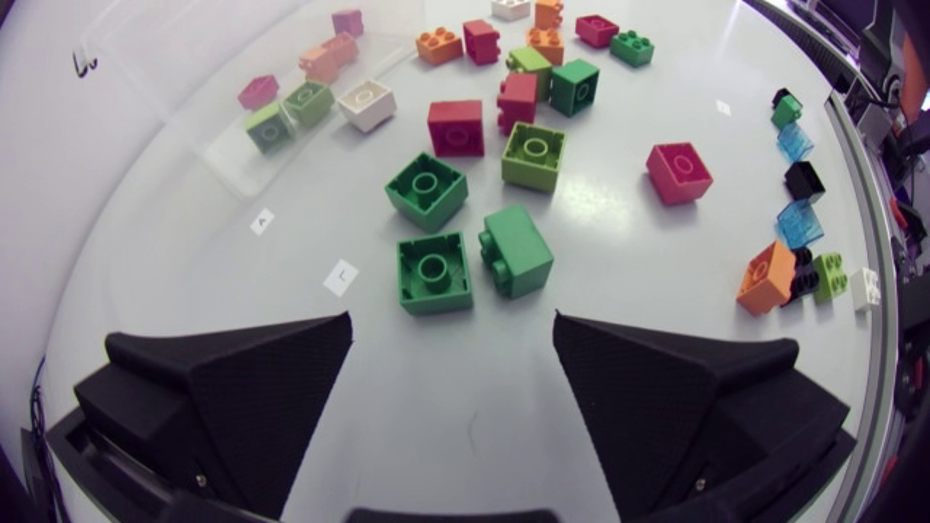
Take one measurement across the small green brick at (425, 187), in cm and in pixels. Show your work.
True size: about 3.8 cm
Endpoints: (405, 167), (452, 214)
Size in the image = sqrt((452 - 405)^2 + (214 - 167)^2) = 66 px
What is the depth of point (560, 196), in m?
0.182
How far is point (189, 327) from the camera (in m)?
0.172
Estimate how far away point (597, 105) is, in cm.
21.6
